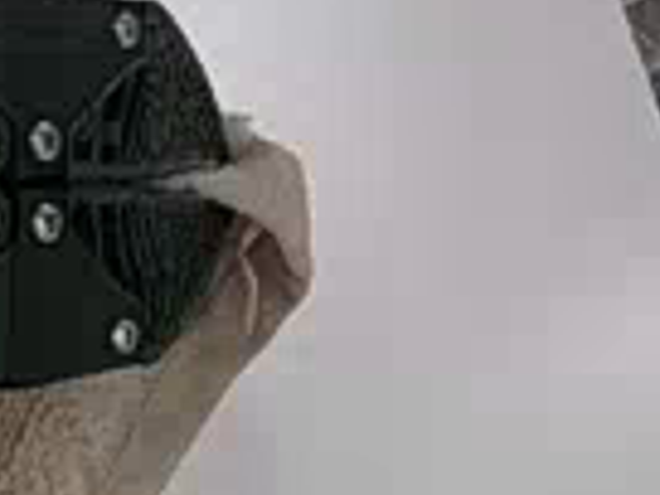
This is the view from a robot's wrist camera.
The spot at column 211, row 7 lies at roughly 33 centimetres from the camera.
The estimated distance from the spot at column 536, row 254 to the spot at column 531, row 148 is 6 centimetres.
Of the two, the spot at column 531, row 148 and the spot at column 633, row 138, the farther is the spot at column 633, row 138.
The distance between the lens and the spot at column 536, row 254 is 41 centimetres.
